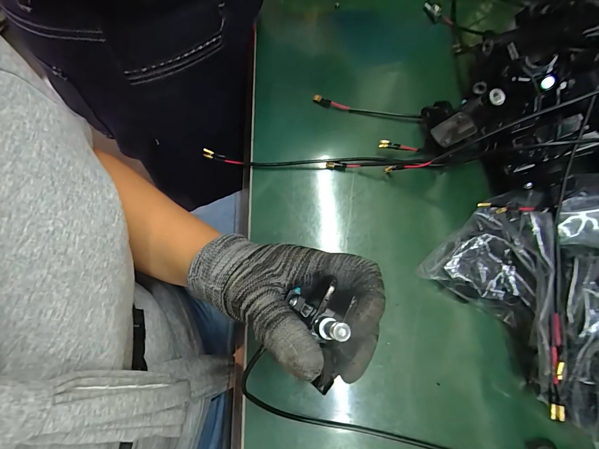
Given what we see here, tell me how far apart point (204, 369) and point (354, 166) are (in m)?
0.256

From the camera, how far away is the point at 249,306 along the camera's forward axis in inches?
7.44

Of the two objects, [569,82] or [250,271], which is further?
[569,82]

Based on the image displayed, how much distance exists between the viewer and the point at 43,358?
0.476 ft

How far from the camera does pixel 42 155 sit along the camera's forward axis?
6.58 inches

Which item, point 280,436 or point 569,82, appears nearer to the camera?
point 280,436

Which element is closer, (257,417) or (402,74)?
(257,417)

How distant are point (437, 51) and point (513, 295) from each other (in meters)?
0.394

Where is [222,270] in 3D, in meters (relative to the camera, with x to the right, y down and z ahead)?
(-0.053, 0.032, 0.216)

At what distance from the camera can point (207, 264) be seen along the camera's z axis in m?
0.229

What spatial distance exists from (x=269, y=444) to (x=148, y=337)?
5.25 inches

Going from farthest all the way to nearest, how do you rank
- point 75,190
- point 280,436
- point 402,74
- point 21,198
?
point 402,74 → point 280,436 → point 75,190 → point 21,198

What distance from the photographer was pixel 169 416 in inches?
7.58

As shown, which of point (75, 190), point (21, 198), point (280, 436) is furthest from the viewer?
point (280, 436)

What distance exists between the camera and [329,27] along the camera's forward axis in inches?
22.13

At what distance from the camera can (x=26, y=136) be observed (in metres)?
0.164

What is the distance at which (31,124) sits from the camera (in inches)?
6.63

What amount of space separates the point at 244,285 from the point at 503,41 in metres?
0.370

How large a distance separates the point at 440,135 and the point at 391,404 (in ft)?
0.876

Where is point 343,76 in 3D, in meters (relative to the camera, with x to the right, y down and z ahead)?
(0.080, -0.270, 0.568)

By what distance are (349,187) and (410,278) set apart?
0.359 feet

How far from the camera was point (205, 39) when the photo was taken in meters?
0.326

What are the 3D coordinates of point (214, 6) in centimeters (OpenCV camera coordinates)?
(-8.6, -22.0, 31.5)
